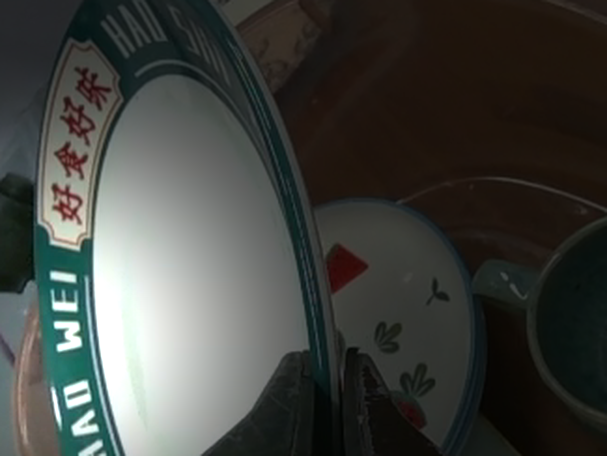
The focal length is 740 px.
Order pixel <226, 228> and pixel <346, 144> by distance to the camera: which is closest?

Between pixel <226, 228> and pixel <346, 144>, the one closer to the camera is pixel <226, 228>.

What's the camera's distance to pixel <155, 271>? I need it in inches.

Seen from the camera, pixel <155, 271> lies at a depth of 9 in.

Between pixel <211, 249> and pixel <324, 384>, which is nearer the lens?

Of pixel <324, 384> and pixel <211, 249>, the shallower in depth is pixel <324, 384>.

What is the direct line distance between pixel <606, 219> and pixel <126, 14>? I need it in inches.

Measured in 3D, the distance from pixel <606, 219> to pixel <126, 14> is 8 in.

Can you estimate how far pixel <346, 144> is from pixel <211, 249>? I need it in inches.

A string stretched from pixel <211, 249> to pixel <346, 144> would measure 11 in.

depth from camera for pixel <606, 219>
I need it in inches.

The estimated depth of pixel <606, 219> from the camera is 12 in.

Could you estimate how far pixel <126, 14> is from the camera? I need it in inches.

In this image, the depth of pixel <126, 14> is roughly 8 in.

